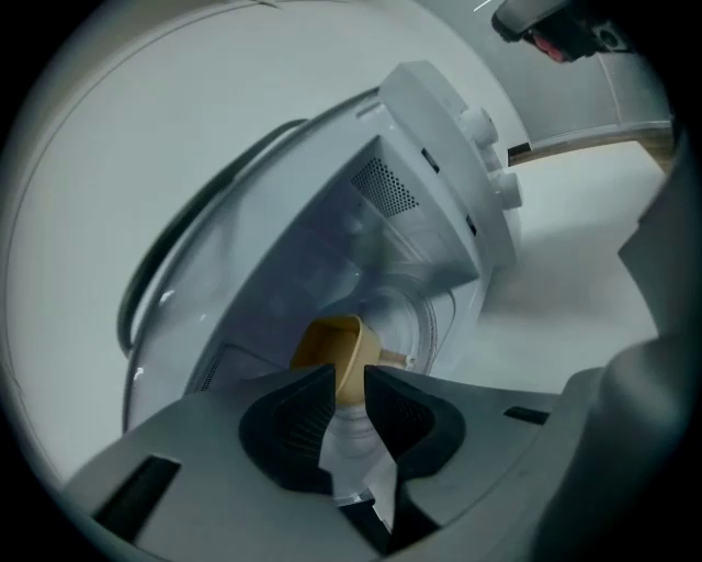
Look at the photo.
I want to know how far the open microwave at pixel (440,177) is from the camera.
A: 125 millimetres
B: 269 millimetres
A
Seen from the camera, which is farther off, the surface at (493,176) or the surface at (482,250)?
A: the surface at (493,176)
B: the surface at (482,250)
B
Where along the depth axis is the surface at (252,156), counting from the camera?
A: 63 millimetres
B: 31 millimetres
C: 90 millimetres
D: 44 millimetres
A
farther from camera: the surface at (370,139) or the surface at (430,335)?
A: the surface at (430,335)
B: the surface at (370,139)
A
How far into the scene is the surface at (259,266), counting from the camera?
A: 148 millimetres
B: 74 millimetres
B
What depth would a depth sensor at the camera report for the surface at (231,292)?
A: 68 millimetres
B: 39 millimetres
A
